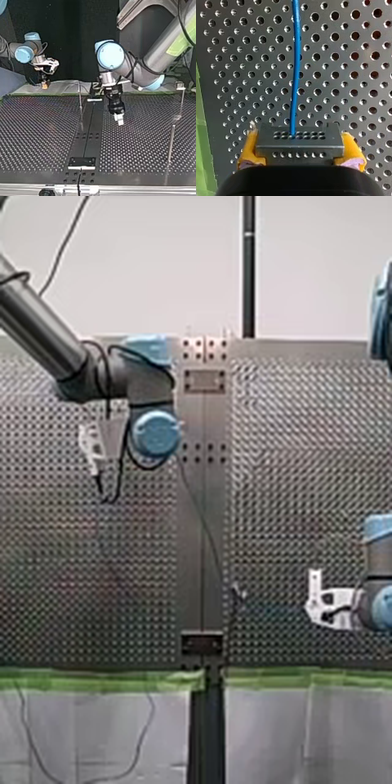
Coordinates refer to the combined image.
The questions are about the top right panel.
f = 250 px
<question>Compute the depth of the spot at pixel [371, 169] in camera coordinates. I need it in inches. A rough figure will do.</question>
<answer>12in</answer>
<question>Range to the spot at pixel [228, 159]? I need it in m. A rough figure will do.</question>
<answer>0.36m</answer>
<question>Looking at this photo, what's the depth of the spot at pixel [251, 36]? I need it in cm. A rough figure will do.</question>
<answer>28cm</answer>
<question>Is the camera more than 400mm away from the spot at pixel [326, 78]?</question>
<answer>No</answer>
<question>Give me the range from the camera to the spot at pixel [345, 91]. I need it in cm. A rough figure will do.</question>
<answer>27cm</answer>
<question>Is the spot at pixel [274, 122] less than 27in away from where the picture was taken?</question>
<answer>Yes</answer>
